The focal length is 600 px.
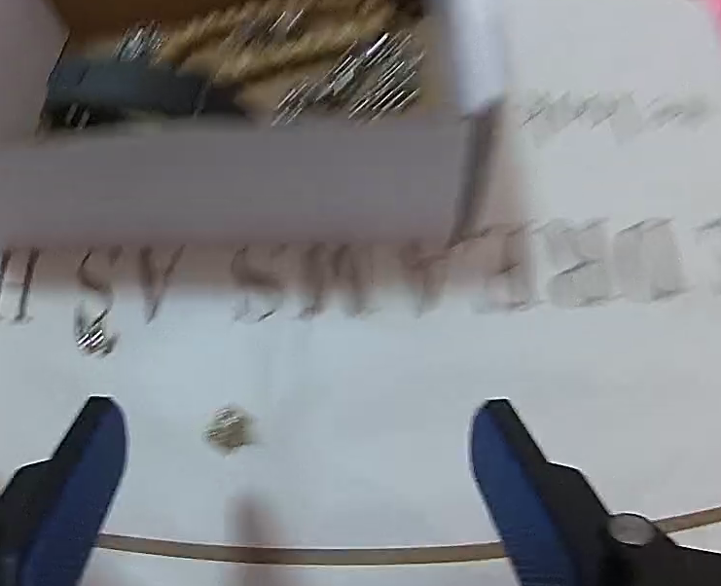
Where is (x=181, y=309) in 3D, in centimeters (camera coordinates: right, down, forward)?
(-5.9, 0.6, 19.2)

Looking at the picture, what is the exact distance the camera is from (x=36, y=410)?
181 millimetres

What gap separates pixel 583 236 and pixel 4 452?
0.693 ft

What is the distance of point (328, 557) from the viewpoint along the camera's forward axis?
162 mm

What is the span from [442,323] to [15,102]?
7.32 inches

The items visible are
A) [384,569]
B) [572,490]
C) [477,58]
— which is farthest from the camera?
[384,569]

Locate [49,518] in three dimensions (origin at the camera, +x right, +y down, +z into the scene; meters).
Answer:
(-0.046, 0.035, 0.078)

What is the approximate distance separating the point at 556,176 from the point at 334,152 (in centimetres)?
9.5

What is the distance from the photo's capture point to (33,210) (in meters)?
0.171

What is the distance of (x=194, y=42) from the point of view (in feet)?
0.746

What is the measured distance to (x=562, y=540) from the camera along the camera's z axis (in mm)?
76

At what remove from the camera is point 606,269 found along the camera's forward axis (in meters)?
0.188

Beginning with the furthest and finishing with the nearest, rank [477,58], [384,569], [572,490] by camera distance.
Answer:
[384,569]
[477,58]
[572,490]

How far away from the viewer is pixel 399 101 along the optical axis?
8.33 inches

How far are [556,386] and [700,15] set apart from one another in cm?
19.4

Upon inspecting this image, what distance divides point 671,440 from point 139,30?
0.264 m

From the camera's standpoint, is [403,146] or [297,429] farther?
[297,429]

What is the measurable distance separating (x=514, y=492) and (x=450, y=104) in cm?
14.1

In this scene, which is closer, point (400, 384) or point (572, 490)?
point (572, 490)

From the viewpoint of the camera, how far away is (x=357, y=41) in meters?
0.221

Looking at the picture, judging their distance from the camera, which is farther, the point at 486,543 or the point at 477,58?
the point at 486,543

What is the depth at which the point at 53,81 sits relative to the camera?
16.1cm

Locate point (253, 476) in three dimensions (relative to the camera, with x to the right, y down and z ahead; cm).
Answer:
(-3.1, 5.5, 17.1)
